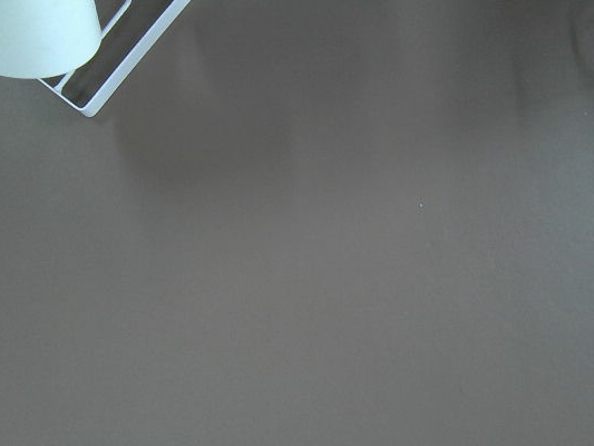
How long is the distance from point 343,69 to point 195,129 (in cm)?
11.1

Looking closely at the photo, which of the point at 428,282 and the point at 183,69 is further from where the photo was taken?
the point at 183,69

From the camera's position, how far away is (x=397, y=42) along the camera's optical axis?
0.367m

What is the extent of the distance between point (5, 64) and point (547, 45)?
0.339m

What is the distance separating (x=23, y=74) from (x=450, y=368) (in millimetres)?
301

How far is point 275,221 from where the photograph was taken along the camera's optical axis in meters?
0.353

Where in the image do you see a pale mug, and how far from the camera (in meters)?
[25, 18], 0.250 meters

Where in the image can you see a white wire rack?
(143, 48)

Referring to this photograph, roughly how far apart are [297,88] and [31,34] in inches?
6.62

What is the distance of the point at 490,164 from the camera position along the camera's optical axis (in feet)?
1.158

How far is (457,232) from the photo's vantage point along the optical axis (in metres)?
0.347

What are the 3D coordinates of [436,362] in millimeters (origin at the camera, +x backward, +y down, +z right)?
(-336, 92, 92)

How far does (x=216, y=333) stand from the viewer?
34.4cm

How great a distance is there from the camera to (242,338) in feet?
1.125

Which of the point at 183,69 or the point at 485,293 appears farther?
the point at 183,69

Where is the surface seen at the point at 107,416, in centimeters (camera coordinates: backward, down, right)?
(-33.9, 12.7, -12.5)

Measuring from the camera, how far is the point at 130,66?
371 mm

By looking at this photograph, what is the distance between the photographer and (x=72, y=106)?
1.193 ft
